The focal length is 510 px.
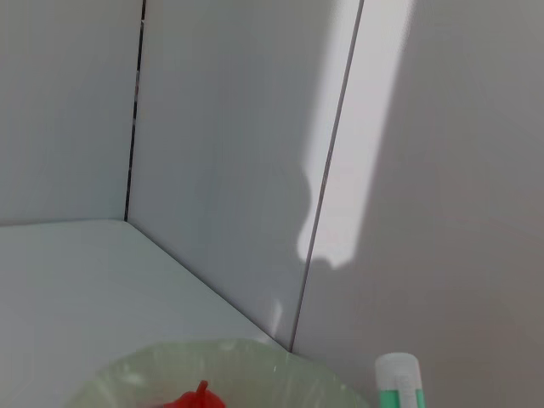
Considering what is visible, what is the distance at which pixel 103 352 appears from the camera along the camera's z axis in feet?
1.573

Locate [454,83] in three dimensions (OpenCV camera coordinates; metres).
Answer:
(0.125, -0.086, 0.369)

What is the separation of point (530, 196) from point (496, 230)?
33 mm

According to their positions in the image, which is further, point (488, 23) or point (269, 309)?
point (269, 309)

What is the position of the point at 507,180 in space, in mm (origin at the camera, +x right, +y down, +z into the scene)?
(152, -16, 344)

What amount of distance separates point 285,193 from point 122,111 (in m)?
0.354

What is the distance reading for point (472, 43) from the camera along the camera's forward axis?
1.168ft

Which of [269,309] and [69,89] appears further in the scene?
[69,89]

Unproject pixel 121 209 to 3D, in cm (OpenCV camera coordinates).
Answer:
(-24.6, 0.7, 81.1)

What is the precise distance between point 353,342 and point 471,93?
0.236 m

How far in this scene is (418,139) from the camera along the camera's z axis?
1.293 ft

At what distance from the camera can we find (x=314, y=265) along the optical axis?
0.496m

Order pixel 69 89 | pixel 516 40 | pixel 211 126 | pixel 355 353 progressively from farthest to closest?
pixel 69 89
pixel 211 126
pixel 355 353
pixel 516 40

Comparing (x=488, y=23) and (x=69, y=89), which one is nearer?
(x=488, y=23)

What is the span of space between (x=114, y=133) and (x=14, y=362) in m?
0.398

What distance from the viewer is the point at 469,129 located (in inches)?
14.24

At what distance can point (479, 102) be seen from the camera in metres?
0.355

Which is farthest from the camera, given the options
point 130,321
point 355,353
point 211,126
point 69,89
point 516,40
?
point 69,89

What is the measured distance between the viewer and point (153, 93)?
0.720 metres

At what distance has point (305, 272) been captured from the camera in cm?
50.7

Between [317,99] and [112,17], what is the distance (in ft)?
1.237

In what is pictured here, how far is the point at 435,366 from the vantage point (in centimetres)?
39.9

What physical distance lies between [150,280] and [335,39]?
0.362 meters
